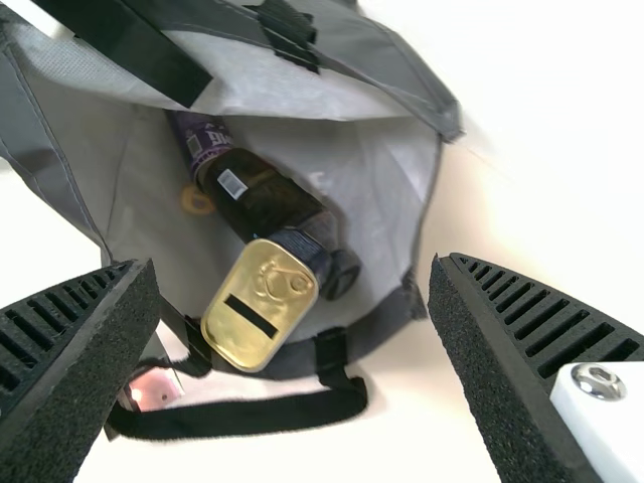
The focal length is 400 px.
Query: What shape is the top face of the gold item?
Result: A rounded rectangle
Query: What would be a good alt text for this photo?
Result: A robot gripper reaches towards an open grey bag holding a dark bottle and a gold-topped item.
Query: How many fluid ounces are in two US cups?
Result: Two US cups hold 16 US fluid ounces.
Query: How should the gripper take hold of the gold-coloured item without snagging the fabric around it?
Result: Close gently on its two long sides and lift it clear of the straps and fabric.
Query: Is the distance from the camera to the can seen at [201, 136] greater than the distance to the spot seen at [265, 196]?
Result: yes
